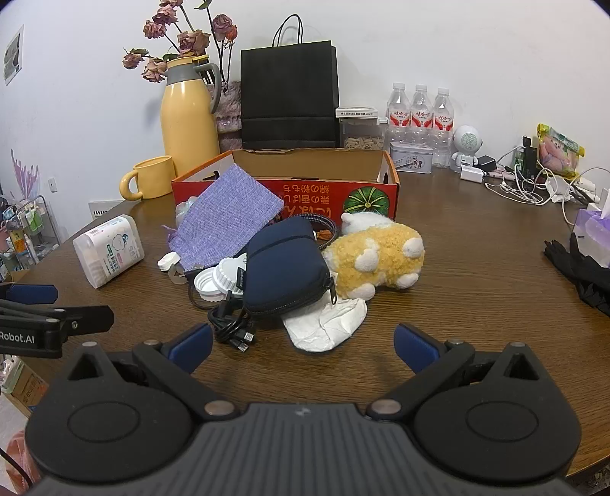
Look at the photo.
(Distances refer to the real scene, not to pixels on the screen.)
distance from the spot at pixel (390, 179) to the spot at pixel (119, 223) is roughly 37.4 centimeters
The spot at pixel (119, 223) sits 29.7 centimeters from the camera.
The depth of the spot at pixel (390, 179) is 39.4 centimeters.
